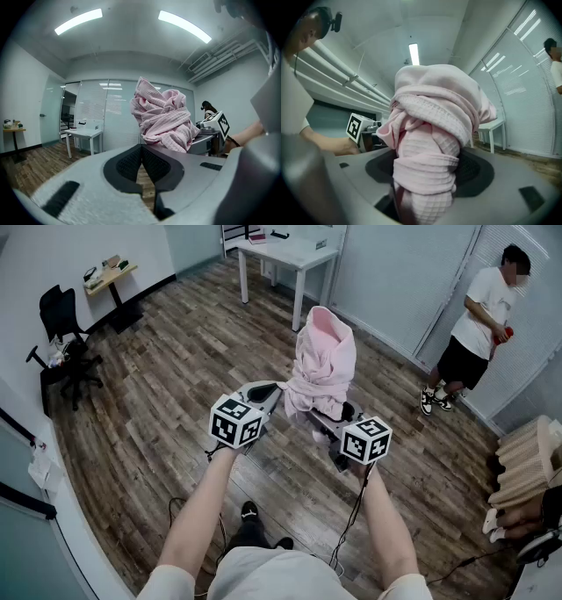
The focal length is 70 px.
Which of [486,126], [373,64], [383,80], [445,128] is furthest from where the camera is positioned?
[383,80]

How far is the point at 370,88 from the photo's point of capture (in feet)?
3.668

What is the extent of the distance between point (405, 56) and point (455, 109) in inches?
100.88

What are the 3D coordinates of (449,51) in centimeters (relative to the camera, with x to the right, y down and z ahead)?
(100.4, -223.9, 193.2)

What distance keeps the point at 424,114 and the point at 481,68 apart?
237.7 centimetres

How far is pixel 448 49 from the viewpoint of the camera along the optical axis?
5.963ft

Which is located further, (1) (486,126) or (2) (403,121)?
(1) (486,126)

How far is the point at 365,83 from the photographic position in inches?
37.61

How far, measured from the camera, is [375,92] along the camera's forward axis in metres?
1.321

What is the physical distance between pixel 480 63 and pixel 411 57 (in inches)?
74.11

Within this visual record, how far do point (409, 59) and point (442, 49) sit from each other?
1275 mm

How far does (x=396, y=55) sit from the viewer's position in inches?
67.29

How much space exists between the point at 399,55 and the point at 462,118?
2.545 meters

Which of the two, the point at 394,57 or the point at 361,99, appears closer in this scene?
the point at 361,99

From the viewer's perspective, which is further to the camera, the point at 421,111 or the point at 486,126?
the point at 486,126

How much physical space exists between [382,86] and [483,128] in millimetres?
3230

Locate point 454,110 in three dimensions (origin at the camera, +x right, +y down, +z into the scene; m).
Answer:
(0.034, -0.002, 0.066)

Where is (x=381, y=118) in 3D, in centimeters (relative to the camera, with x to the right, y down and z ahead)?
(-136.9, 21.4, 220.4)

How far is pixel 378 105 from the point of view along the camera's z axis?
2.026 m

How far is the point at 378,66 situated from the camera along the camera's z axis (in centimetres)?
189.3

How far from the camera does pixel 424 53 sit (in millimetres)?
1944

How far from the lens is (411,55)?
4.781 feet

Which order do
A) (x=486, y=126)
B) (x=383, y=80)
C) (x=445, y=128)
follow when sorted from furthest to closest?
(x=383, y=80), (x=486, y=126), (x=445, y=128)
